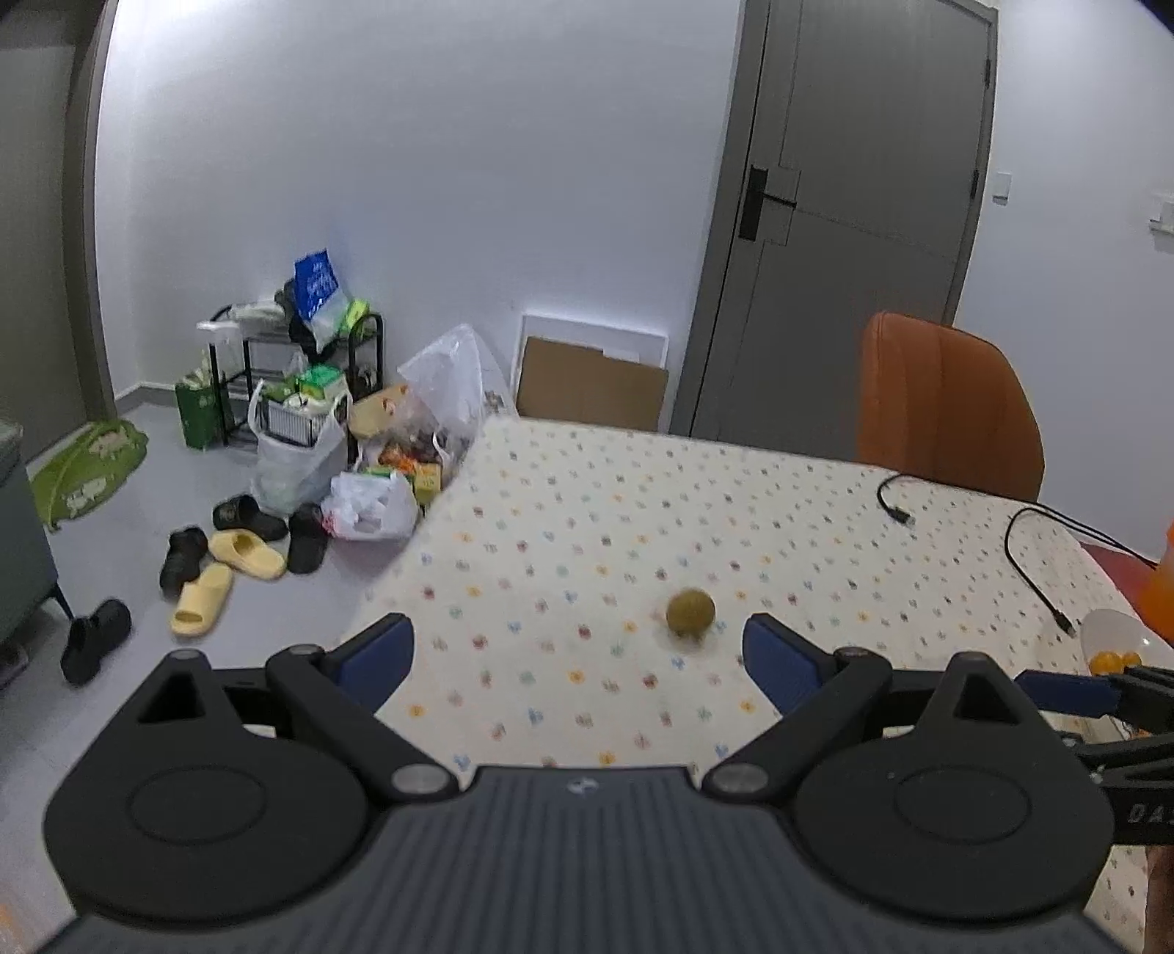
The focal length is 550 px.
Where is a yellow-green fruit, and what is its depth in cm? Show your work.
Location: (690, 610)
Edges: (665, 613), (715, 613)
Apparent span = 715 - 665 = 50 px
Physical span ≈ 2.8 cm
Distance from the camera = focal length × physical span / apparent span = 550 × 2.8 / 50 = 30.8 cm
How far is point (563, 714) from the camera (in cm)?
24.4
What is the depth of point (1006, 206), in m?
1.126
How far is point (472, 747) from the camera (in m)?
0.221
